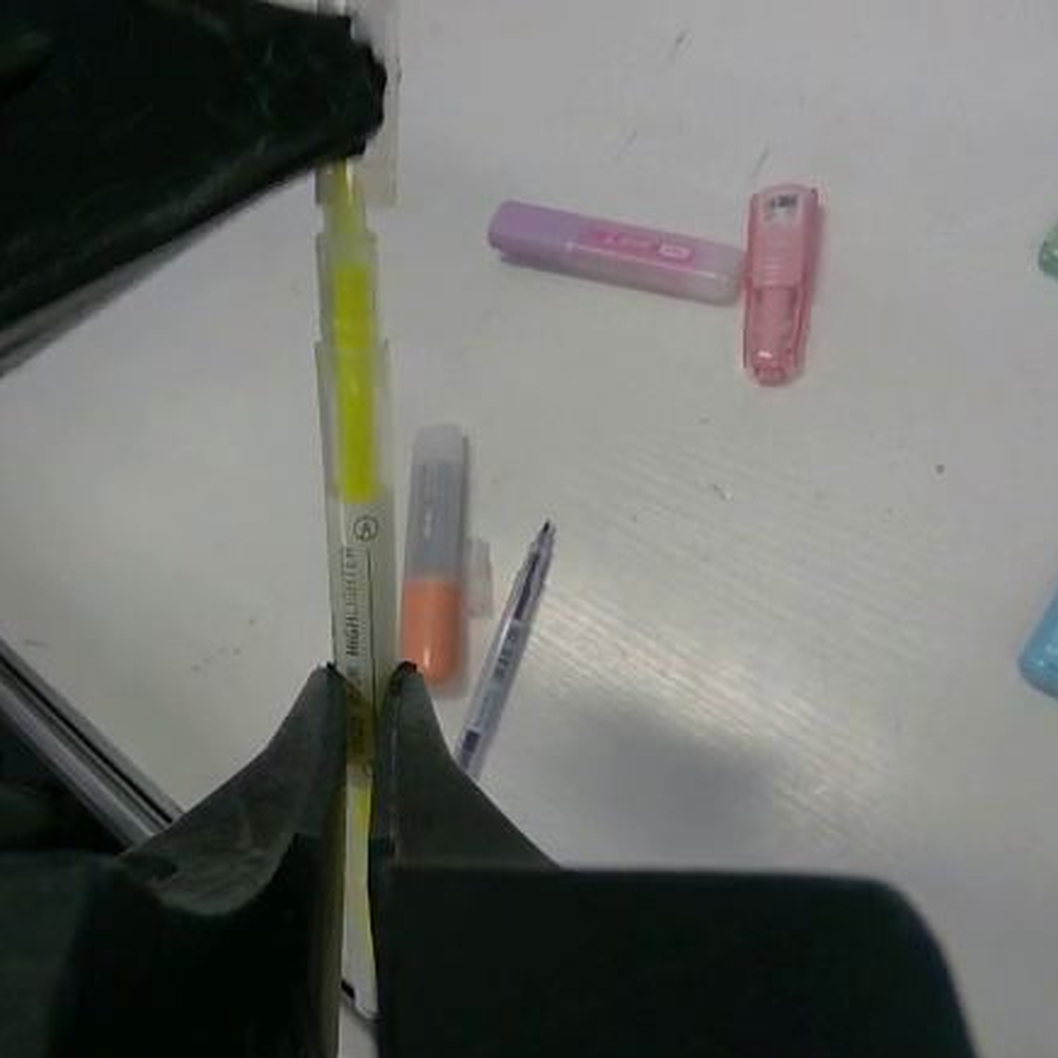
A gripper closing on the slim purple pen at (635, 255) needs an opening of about 25 mm.
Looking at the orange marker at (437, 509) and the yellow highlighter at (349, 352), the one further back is the orange marker.
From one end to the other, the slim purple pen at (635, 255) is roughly 118 mm.
